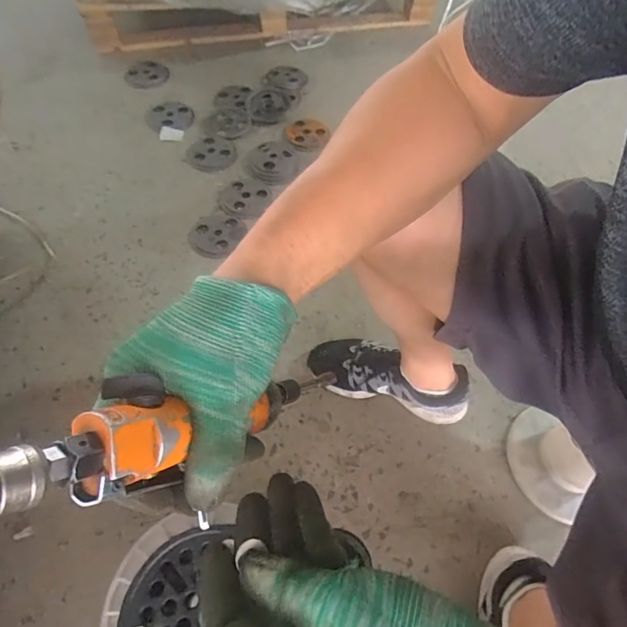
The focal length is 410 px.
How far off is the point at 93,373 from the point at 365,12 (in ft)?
4.497

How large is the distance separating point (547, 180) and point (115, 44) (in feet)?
4.329

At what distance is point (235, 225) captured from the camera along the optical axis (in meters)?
0.958

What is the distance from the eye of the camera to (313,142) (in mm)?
1094

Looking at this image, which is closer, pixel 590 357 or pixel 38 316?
pixel 590 357

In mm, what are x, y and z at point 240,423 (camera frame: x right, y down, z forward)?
(-38, 57, 215)

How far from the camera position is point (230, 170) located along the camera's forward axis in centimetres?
103.8

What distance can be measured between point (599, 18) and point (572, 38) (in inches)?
0.61

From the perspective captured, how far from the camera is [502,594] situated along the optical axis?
52.3 centimetres

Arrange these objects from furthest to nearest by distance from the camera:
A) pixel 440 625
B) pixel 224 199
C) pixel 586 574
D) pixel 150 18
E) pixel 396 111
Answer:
1. pixel 150 18
2. pixel 224 199
3. pixel 586 574
4. pixel 396 111
5. pixel 440 625

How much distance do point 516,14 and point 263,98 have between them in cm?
103.8

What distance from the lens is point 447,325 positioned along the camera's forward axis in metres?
0.443

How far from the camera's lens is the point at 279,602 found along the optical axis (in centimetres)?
20.7

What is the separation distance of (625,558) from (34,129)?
135.6cm

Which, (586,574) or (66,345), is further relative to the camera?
(66,345)

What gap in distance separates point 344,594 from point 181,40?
155.0 centimetres

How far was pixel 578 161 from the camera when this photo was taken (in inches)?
42.54

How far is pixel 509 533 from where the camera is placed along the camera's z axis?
64.1cm

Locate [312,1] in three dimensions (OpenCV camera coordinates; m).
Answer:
(-0.002, -0.838, 1.127)

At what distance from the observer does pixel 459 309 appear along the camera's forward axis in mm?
418

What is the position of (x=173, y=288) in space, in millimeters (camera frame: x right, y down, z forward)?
(-292, -51, 877)

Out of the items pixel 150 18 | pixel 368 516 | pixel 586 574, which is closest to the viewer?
pixel 586 574
